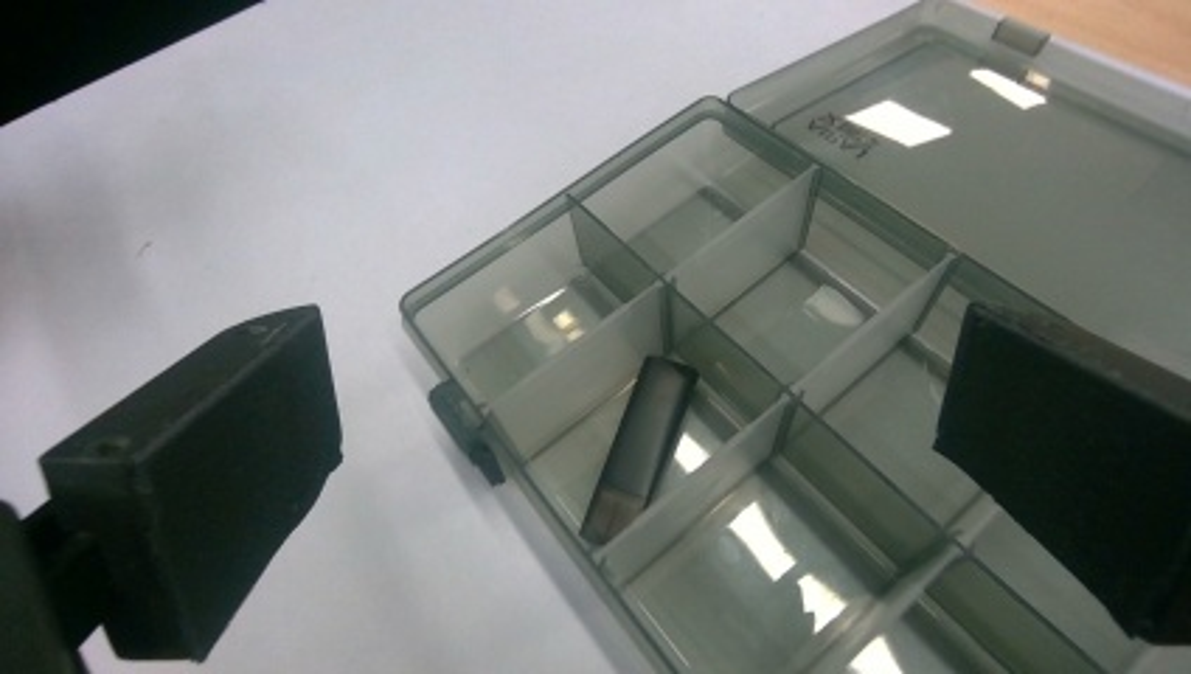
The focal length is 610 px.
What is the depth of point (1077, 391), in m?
0.07
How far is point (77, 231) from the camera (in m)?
0.28
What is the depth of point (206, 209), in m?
0.28
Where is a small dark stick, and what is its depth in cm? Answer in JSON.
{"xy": [641, 450], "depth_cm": 18.3}
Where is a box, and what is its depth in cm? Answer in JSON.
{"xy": [731, 282], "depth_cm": 20.4}
